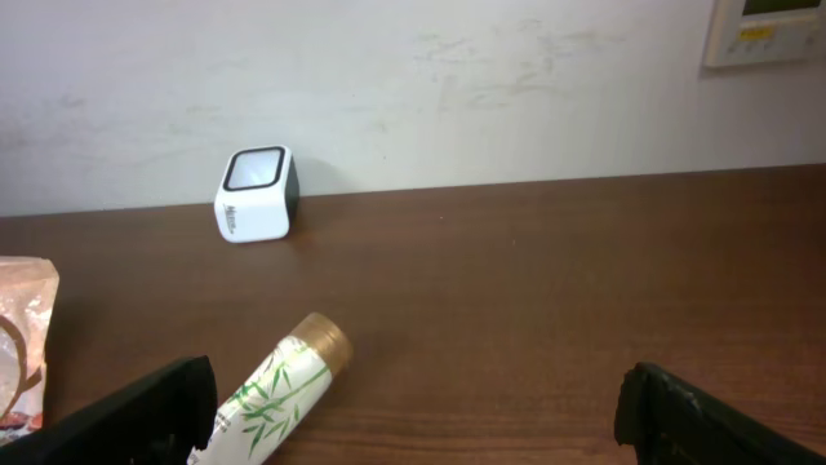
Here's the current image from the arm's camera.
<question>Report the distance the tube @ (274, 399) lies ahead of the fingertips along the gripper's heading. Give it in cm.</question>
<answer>12.6 centimetres</answer>
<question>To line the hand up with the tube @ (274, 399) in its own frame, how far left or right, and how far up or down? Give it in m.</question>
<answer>0.087 metres to the left, then 0.138 metres down</answer>
